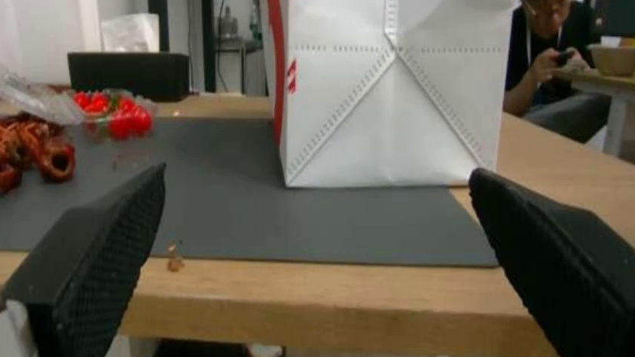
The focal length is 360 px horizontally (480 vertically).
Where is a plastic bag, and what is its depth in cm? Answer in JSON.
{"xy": [126, 33], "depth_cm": 79.6}
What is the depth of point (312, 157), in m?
0.332
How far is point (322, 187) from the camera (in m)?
0.337
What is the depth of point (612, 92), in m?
1.127
